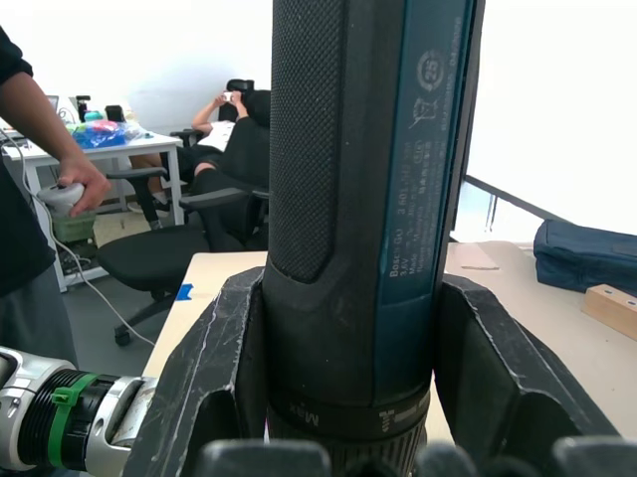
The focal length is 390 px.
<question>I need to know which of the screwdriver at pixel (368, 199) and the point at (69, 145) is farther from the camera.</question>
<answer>The point at (69, 145) lies farther out.</answer>
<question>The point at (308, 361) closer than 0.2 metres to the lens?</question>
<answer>Yes.</answer>
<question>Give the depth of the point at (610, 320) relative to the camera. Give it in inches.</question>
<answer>About 18.5 inches.</answer>
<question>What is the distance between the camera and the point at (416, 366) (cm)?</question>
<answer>The depth is 7.6 centimetres.</answer>
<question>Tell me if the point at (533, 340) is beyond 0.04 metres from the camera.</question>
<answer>Yes.</answer>
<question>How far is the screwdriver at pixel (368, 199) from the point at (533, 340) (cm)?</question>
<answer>Somewhere around 3.6 centimetres.</answer>
